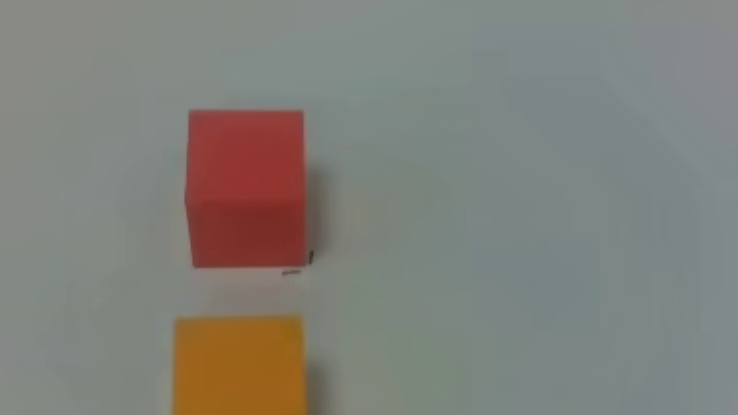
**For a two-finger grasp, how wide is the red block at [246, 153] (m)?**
Side to side, the width of the red block at [246, 153] is about 0.040 m.

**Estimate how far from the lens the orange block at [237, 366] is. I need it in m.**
Looking through the camera, the orange block at [237, 366] is about 0.371 m away.

